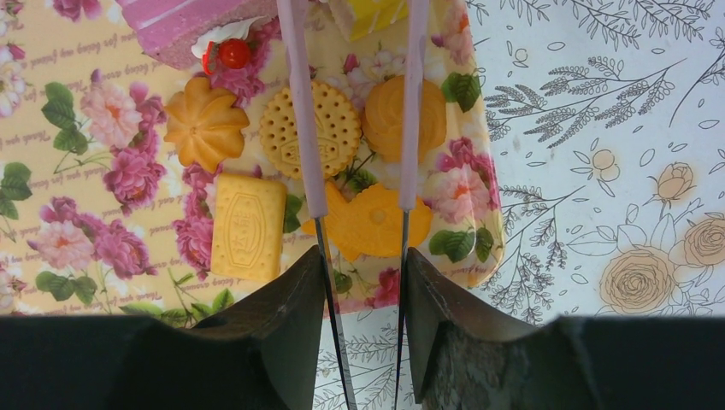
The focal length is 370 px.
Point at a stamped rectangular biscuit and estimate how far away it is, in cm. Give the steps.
Location: (250, 196)
Edges: (214, 225), (282, 232)
Apparent size = sqrt((282 - 214)**2 + (232 - 225)**2) = 68 px
True size ~ 3.6 cm
Depth = focal length * true size / apparent size = 370 * 3.6 / 68 = 19.6 cm
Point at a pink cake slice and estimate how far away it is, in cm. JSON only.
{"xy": [169, 23], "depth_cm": 15.2}
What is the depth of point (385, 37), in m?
0.174
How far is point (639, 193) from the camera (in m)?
0.187
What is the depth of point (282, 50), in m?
0.177
